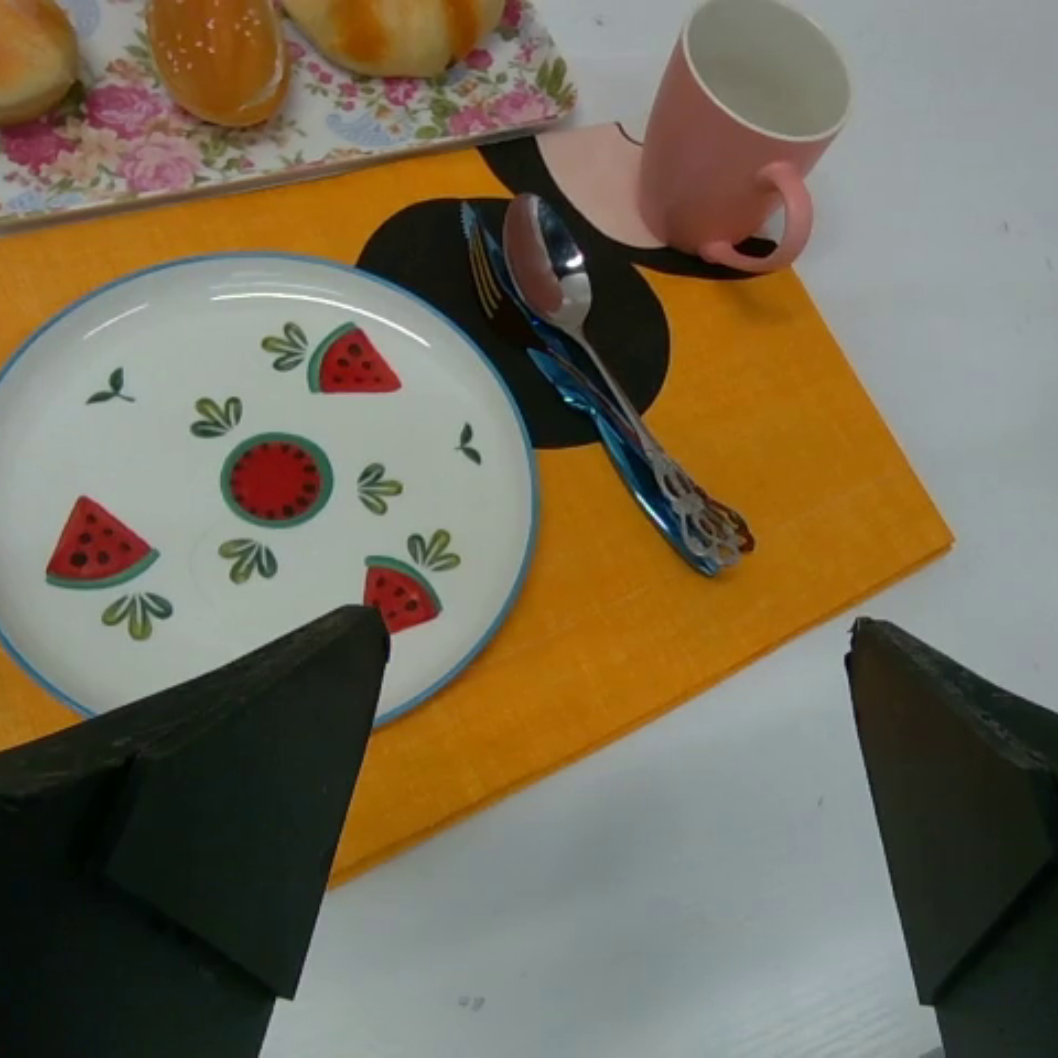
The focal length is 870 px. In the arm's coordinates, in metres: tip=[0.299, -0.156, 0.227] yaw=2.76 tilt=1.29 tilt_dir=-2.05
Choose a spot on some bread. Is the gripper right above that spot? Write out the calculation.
Bread: pixel (7, 49)
Spot straight below the gripper: (457, 774)
Error right in the picture: about -0.203 m
Error up in the picture: about 0.263 m
Picture right, in the arm's axes = (cos(yaw), sin(yaw)) = (cos(2.76), sin(2.76)) = (-0.928, 0.372)
Picture up, in the arm's axes = (-sin(yaw), cos(yaw)) = (-0.372, -0.928)
Move = error right * picture right + error up * picture up = -0.203 * (-0.928, 0.372) + 0.263 * (-0.372, -0.928) = (0.091, -0.320) m
New position = tip + move = (0.299, -0.156) + (0.091, -0.320) = (0.390, -0.476) m
Length of the move = sqrt(0.091^2 + (-0.320)^2) = 0.333 m
Lined up (within 0.02 m)? 0.333 >= 0.02, so no
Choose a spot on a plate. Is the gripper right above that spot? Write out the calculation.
Plate: pixel (236, 446)
Spot straight below the gripper: (457, 774)
Error right in the picture: about -0.097 m
Error up in the picture: about 0.122 m
Picture right, in the arm's axes = (cos(yaw), sin(yaw)) = (cos(2.76), sin(2.76)) = (-0.928, 0.372)
Picture up, in the arm's axes = (-sin(yaw), cos(yaw)) = (-0.372, -0.928)
Move = error right * picture right + error up * picture up = -0.097 * (-0.928, 0.372) + 0.122 * (-0.372, -0.928) = (0.045, -0.149) m
New position = tip + move = (0.299, -0.156) + (0.045, -0.149) = (0.344, -0.305) m
Length of the move = sqrt(0.045^2 + (-0.149)^2) = 0.156 m
Lined up (within 0.02 m)? 0.156 >= 0.02, so no
